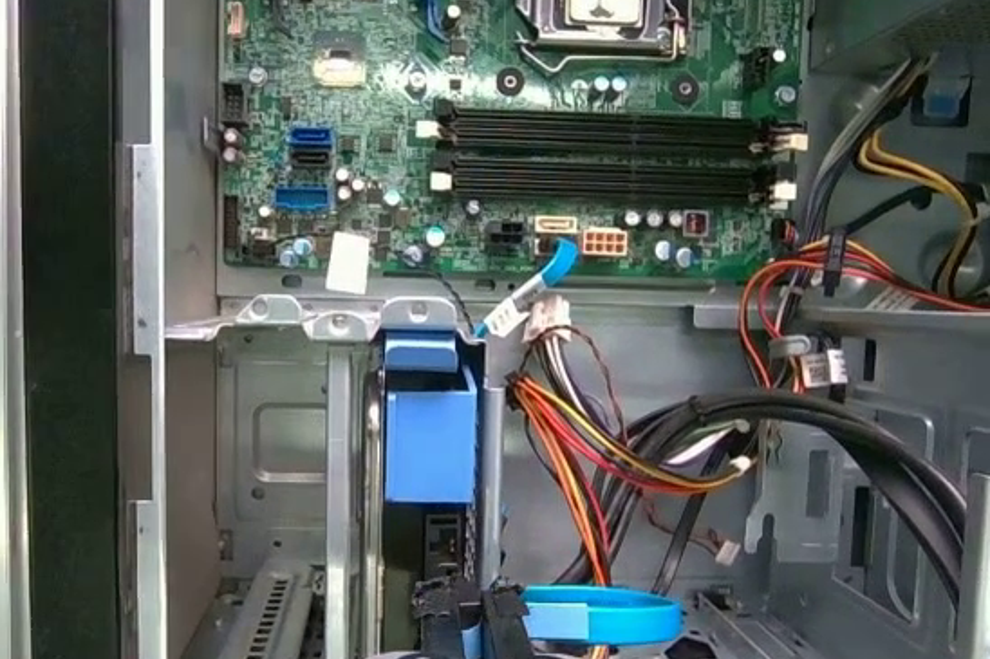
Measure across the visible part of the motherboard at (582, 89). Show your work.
Physical size ≈ 24.5 cm
Opposite edges: (220, 83), (798, 93)
Apparent size = √((798 - 220)² + (93 - 83)²) = 578 px
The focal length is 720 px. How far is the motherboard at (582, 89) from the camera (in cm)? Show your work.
Depth = focal length · physical size / apparent size = 720 · 24.5 / 578 = 30.5 cm
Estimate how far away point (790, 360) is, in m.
0.293
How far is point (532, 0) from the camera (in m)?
0.296
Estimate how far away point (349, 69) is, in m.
0.298
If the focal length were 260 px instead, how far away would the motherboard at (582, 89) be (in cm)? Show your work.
Depth = focal length · physical size / apparent size = 260 · 24.5 / 578 = 11.0 cm
